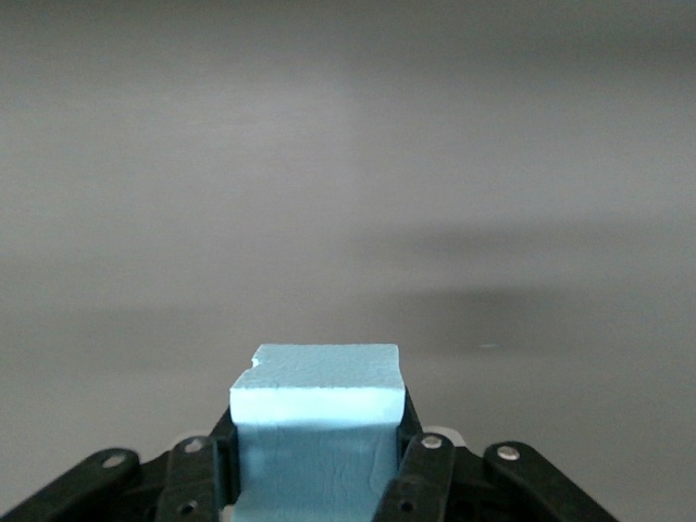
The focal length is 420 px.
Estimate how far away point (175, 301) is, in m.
0.444
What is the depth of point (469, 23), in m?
0.376
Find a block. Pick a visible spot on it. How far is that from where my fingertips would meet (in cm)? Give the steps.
Where the fingertips would meet: at (324, 425), depth ≈ 16.4 cm
Block: at (318, 408), depth ≈ 12.9 cm
Forward = object depth − fingertip depth = 12.9 − 16.4 = -3.5 cm
Right of the fingertips ≈ 0.0 cm
Down from the fingertips ≈ -1.9 cm
Distance = √(forward² + right² + down²) = √((-3.5)² + 0.0² + (-1.9)²) = 4.0 cm
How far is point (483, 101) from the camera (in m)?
0.390
